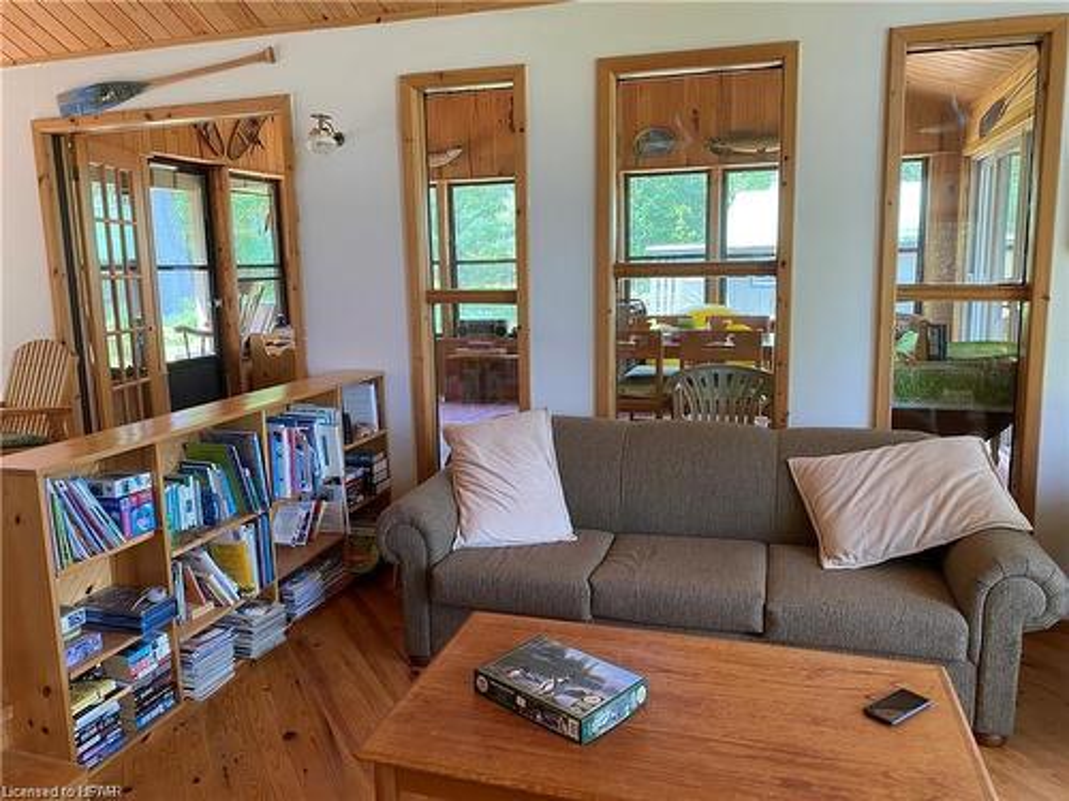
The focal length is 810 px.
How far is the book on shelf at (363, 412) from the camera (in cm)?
368.9
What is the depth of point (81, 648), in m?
2.30
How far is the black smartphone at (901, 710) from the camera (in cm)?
168.9
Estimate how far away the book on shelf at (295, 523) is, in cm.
334.4
